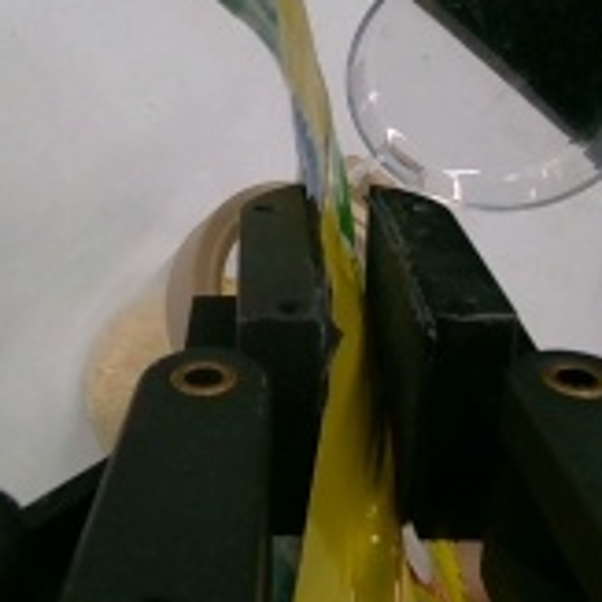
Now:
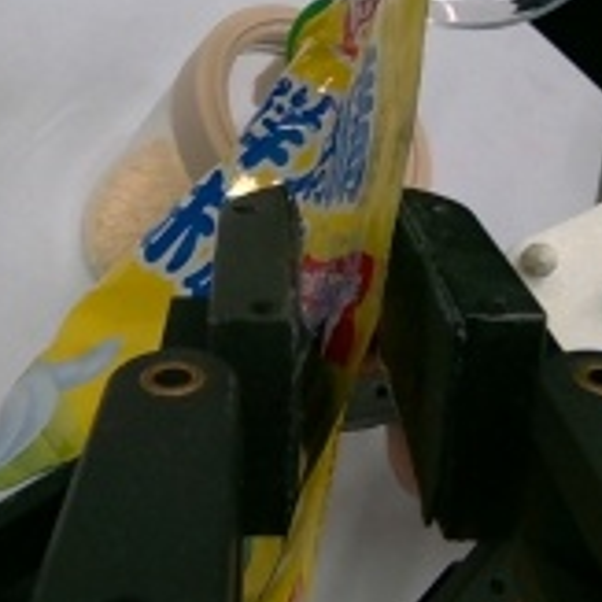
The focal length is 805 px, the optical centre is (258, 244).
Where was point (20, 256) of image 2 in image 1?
[19, 410]
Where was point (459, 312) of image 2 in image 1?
on the gripper
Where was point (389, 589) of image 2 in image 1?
out of view
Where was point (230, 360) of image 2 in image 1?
on the gripper
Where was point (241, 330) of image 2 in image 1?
on the gripper
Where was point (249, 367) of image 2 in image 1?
on the gripper
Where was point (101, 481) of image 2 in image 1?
on the gripper
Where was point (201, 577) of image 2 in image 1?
on the gripper
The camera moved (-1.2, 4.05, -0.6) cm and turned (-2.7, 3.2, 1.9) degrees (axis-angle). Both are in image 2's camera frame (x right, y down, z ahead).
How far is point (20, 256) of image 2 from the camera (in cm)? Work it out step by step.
Same point in image 1: (19, 410)
Lens distortion: small
Corrected for the turn = (19, 410) rotated by (2.7, -3.2, -1.9) degrees = (-23, 382)
Disparity in y = 382 - 256 = 126 px
Pixels from centre = 382 - 244 = 138 px
Depth = (focal length × move down - pixels from centre × move ahead) / disparity = (805 × 4.05 - 138 × (-0.6)) / 126 = (3260.25 - (-82.8)) / 126 = 3343.05 / 126 = 26.5 cm
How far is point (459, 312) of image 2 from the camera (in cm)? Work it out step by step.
Same point in image 1: it moves with the camera, so can't triangulate
Estimated depth ≈ 7.7 cm
